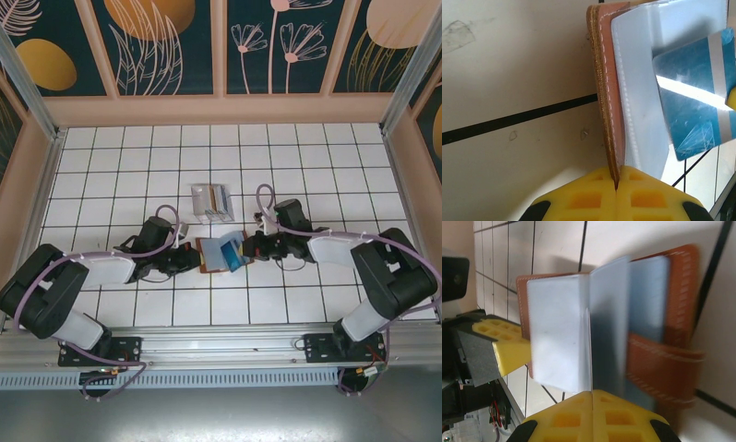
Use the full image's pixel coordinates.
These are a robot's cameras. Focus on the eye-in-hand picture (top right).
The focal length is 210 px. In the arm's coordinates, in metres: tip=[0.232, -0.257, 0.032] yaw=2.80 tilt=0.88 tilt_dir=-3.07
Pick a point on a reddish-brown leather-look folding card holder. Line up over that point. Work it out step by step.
Reddish-brown leather-look folding card holder: pixel (603, 82)
Going straight down, the gripper lands at: (582, 162)
Gap right in the picture ≈ -0.012 m (measured parallel to the ground, though from here the point appears right of the landing spot)
Gap up in the picture ≈ 0.042 m
Picture right, in the arm's axes = (cos(yaw), sin(yaw)) = (cos(2.80), sin(2.80)) = (-0.942, 0.335)
Picture up, in the arm's axes = (-sin(yaw), cos(yaw)) = (-0.335, -0.942)
Move = gap right × picture right + gap up × picture up = -0.012 × (-0.942, 0.335) + 0.042 × (-0.335, -0.942) = (-0.003, -0.044) m
Goal = tip + move = (0.232, -0.257) + (-0.003, -0.044) = (0.229, -0.301) m
Distance to move = √((-0.003)² + (-0.044)²) = 0.044 m
Lined up already (within 0.02 m)? 0.044 ≥ 0.02, so no
